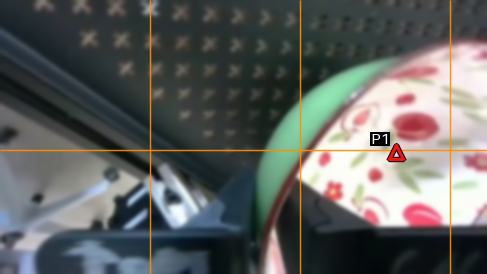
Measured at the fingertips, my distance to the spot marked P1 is 7 centimeters.
